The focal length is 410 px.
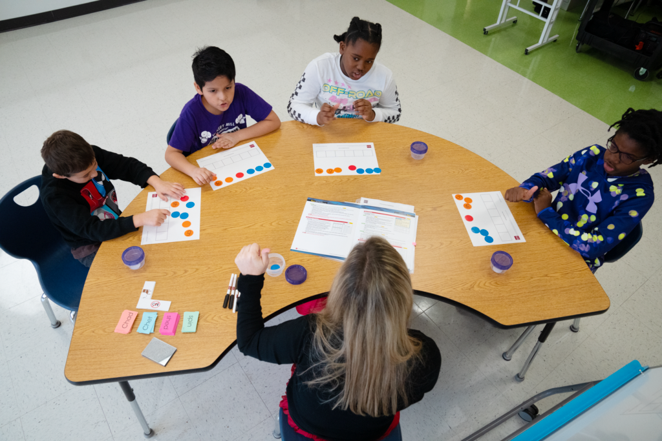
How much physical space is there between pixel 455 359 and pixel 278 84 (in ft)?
8.57

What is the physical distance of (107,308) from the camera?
1291mm

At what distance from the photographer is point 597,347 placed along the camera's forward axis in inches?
80.4

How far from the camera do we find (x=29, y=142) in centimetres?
287

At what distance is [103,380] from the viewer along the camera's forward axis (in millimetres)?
1153

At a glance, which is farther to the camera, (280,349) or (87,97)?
(87,97)

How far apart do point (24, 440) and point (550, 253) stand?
2.21 meters

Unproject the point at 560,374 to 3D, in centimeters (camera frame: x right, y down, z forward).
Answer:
(109, 74, 195)

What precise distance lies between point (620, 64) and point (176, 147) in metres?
4.25

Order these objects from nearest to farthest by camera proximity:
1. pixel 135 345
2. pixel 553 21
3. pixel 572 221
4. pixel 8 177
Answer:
pixel 135 345 → pixel 572 221 → pixel 8 177 → pixel 553 21

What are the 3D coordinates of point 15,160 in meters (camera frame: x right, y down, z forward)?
(-2.11, -0.40, 2.74)

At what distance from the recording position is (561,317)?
135 cm

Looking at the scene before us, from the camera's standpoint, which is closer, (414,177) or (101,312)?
(101,312)

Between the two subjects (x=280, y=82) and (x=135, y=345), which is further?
(x=280, y=82)

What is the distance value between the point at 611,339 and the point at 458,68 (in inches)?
104

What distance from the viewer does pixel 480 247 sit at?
1.53m

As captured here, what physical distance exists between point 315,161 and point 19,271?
67.9 inches

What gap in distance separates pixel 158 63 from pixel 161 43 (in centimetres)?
40

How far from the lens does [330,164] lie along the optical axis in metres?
1.79

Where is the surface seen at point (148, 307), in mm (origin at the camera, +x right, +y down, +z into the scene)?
(-582, 278, 1303)

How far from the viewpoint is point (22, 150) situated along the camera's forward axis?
2.81 metres

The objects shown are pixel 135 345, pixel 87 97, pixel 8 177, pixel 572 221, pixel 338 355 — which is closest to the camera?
pixel 338 355

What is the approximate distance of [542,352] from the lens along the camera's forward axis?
2020mm
